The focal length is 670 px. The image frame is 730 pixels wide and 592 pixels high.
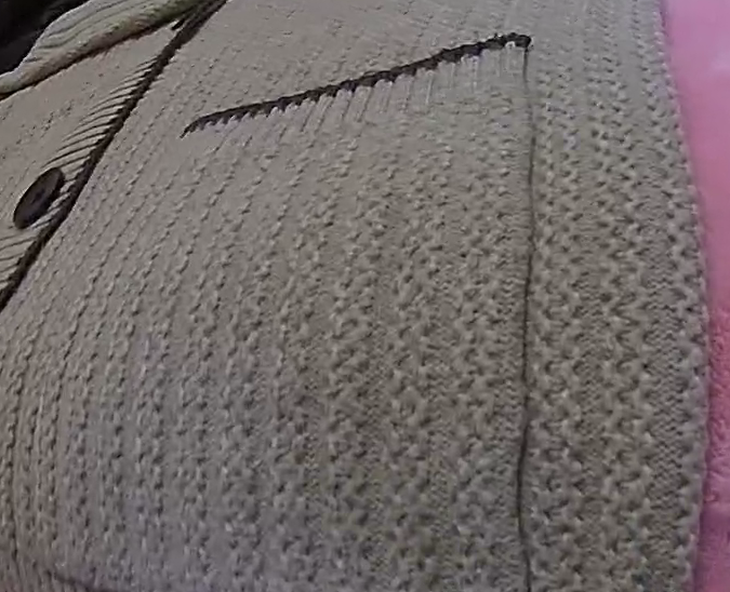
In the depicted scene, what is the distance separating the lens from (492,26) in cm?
20.6

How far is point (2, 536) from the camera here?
171 millimetres

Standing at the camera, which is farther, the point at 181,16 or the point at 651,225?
the point at 181,16

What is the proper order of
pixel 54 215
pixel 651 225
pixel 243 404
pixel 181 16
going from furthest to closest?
pixel 181 16 → pixel 54 215 → pixel 243 404 → pixel 651 225

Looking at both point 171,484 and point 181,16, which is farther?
point 181,16

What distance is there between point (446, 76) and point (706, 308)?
10.5 cm

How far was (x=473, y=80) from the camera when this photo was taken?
17.8 centimetres

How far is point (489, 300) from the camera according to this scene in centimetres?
12.9

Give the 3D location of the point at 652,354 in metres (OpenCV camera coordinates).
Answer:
(0.050, 0.010, 0.109)

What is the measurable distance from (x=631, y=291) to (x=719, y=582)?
5.8 cm

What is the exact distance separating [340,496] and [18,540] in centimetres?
11.2

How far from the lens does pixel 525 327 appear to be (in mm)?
126

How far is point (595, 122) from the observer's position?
0.147 metres

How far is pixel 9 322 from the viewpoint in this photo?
20.9 cm

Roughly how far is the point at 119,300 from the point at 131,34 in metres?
0.306

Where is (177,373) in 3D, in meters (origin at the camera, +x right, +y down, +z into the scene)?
(-0.045, 0.016, 0.155)

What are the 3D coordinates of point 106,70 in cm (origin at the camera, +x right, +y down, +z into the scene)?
(-16.2, -13.9, 36.4)

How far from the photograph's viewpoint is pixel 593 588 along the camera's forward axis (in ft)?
0.338

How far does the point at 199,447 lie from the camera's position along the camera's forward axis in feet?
0.472

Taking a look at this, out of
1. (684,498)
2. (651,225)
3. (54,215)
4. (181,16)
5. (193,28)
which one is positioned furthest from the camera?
(181,16)

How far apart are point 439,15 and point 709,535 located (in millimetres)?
198

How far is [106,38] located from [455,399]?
1.350ft

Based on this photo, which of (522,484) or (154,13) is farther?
(154,13)
